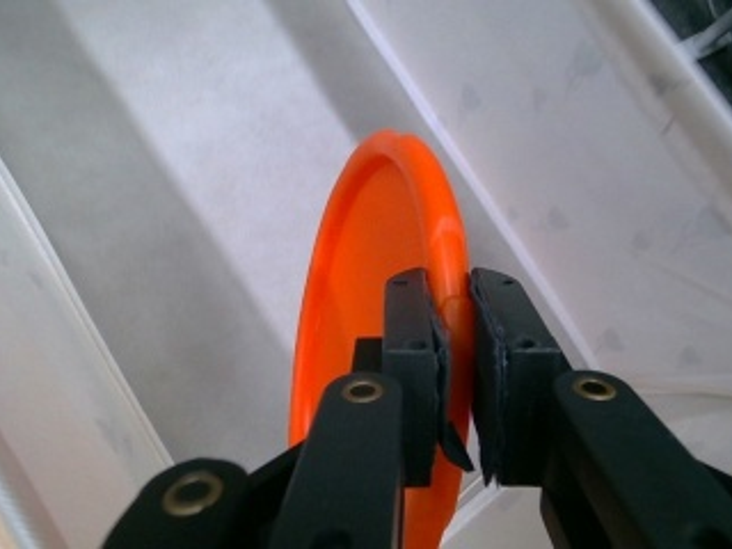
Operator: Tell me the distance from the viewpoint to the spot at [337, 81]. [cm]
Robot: 36.6 centimetres
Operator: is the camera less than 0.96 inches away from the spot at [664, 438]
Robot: no
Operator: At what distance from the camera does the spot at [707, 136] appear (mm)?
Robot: 203 millimetres
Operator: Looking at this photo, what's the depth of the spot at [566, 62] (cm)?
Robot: 25.6 centimetres
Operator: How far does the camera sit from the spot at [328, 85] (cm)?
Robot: 36.4 centimetres
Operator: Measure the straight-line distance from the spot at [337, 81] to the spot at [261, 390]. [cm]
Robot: 22.4 centimetres
